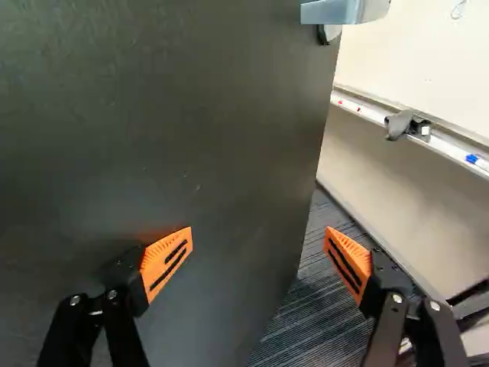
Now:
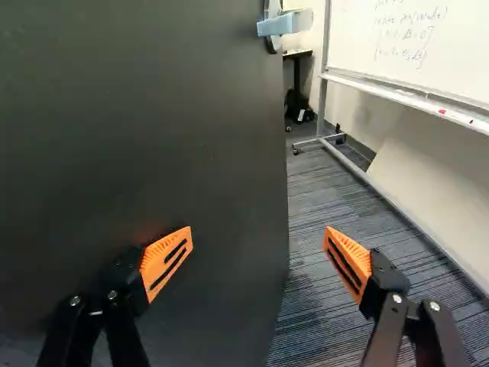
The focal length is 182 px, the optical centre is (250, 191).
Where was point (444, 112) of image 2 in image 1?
[342, 102]
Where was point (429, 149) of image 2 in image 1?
[343, 134]
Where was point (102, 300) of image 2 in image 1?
on the gripper
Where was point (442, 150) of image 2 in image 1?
[351, 134]
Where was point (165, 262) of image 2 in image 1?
on the gripper
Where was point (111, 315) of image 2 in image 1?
on the gripper
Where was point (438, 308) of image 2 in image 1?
on the gripper
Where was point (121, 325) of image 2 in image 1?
on the gripper
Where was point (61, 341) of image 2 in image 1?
on the gripper
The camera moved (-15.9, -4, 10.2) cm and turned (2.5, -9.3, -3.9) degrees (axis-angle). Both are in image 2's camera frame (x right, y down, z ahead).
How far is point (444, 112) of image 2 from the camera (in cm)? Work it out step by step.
In image 1: (342, 102)
Lens distortion: too large to triangulate
Estimated depth ≈ 67.1 cm
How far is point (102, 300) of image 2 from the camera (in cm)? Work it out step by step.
In image 1: it moves with the camera, so can't triangulate
Estimated depth ≈ 10.1 cm
